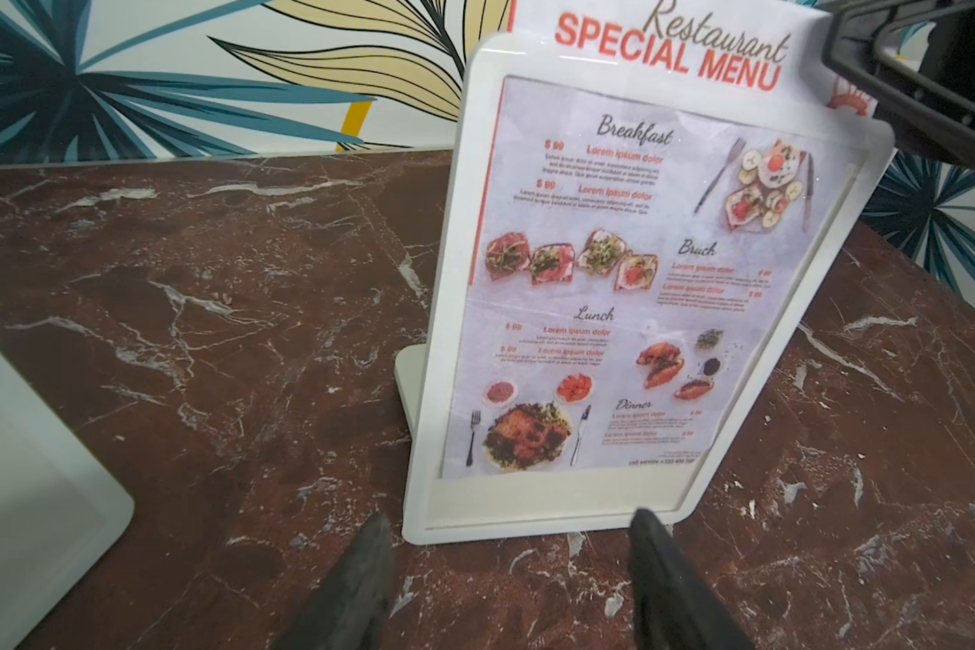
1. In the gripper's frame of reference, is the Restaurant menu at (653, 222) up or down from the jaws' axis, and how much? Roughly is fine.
The gripper's vertical error to the Restaurant menu at (653, 222), expressed in its own frame, is 1 in up.
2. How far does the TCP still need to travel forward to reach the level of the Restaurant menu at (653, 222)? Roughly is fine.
Counting only the direction the gripper points, the Restaurant menu at (653, 222) is ahead of the jaw tips by 4 in.
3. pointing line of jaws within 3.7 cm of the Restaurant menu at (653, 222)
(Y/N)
N.
